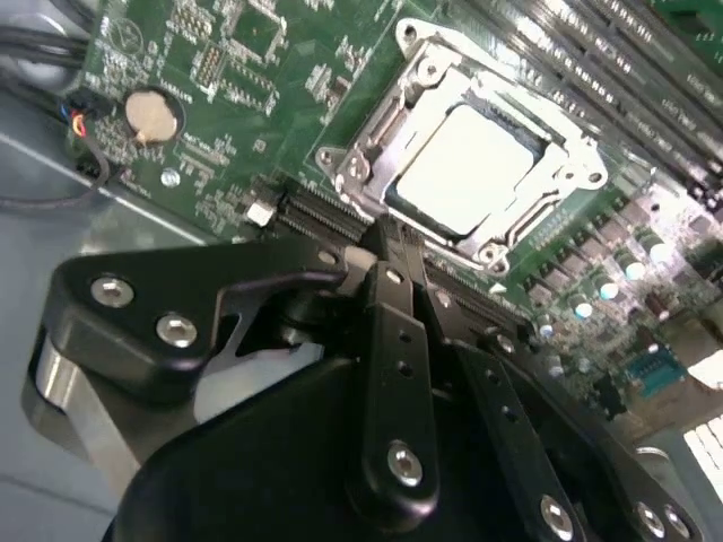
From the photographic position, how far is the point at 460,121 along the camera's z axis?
0.533 feet

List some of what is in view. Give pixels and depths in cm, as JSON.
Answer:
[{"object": "coin battery", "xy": [153, 113], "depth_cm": 17.2}, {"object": "cpu cover", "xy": [565, 169], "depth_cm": 17.4}]

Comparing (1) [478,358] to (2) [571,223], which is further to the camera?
(2) [571,223]

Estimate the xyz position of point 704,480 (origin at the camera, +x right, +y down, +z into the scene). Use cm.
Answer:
(15.4, 9.5, 19.8)

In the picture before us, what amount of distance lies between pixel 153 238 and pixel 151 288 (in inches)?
5.10

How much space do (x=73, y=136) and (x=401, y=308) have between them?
6.49 inches

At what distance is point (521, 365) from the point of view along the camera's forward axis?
0.362ft

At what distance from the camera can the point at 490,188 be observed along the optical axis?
178mm

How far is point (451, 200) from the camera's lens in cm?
18.2

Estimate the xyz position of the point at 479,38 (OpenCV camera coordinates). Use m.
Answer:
(0.041, -0.079, 0.153)

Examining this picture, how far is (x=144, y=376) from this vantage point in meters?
0.07

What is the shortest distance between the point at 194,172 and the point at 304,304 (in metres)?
0.11

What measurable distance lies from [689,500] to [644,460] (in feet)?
0.07

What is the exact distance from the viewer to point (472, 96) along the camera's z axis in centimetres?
16.2

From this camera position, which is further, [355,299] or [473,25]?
[473,25]

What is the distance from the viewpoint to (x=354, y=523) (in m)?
0.06

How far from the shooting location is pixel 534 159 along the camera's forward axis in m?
0.17

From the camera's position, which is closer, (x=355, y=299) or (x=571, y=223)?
(x=355, y=299)
